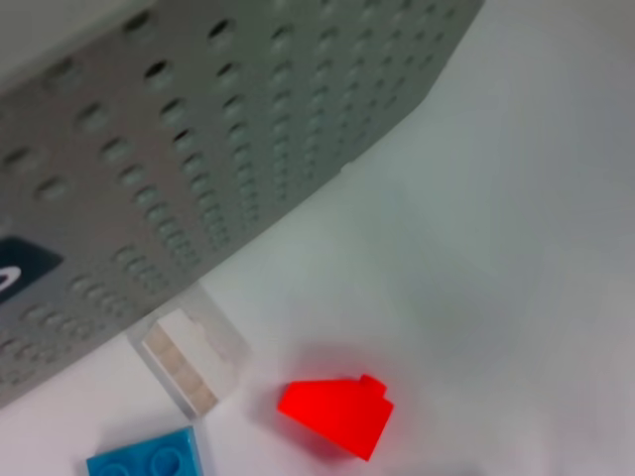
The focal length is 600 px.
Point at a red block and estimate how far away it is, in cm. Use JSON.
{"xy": [344, 411], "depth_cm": 18.2}
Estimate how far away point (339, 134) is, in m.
0.160
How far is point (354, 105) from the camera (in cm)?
14.8
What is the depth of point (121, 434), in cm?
19.0
